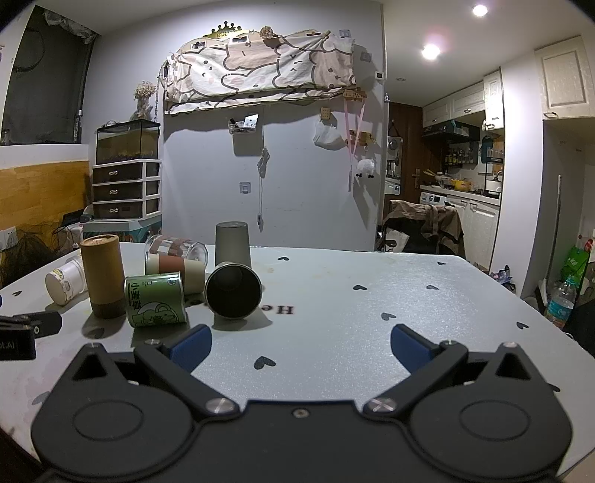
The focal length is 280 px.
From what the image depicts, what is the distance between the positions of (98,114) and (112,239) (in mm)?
1483

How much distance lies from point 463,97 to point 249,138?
2216mm

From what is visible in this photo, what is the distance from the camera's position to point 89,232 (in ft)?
3.52

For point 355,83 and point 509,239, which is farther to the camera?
point 509,239

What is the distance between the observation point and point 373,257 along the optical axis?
28.33 inches

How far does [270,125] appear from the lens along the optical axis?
4.018 ft

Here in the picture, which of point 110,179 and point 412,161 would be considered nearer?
point 110,179

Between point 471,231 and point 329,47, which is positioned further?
point 471,231

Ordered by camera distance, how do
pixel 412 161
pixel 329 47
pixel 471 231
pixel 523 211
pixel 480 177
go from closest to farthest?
pixel 329 47, pixel 523 211, pixel 471 231, pixel 480 177, pixel 412 161

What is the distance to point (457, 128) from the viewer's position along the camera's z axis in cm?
239.6

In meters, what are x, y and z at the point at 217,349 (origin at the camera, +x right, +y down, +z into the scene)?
(-0.109, 0.116, 0.326)

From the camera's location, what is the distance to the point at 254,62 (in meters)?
1.10

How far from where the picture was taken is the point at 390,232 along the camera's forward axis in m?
1.37

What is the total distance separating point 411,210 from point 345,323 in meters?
1.06

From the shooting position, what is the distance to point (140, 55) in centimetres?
105.9

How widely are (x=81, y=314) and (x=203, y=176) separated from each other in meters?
1.09

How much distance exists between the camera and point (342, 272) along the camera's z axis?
60.7cm

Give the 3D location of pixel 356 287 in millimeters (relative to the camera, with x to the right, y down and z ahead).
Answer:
(102, 57, 532)

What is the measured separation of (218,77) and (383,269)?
1.20m

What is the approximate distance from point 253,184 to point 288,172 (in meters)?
0.18

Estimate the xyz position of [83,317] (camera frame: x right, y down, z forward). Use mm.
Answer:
(-366, 98, 344)

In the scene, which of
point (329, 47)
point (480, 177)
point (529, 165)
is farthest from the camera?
point (480, 177)

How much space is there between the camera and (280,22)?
1.05m
